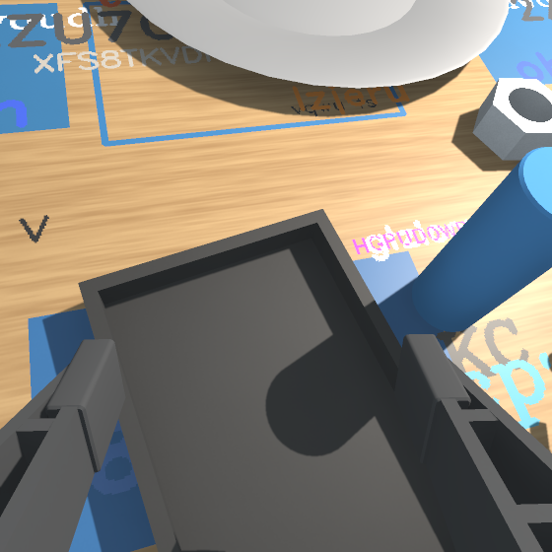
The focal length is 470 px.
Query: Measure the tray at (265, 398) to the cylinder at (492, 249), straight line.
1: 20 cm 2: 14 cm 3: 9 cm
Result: 3
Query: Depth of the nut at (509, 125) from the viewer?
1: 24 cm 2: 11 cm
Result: 1
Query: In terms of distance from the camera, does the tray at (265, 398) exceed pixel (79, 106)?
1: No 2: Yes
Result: 1
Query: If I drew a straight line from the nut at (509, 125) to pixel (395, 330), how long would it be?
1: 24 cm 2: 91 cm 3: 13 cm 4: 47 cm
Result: 3
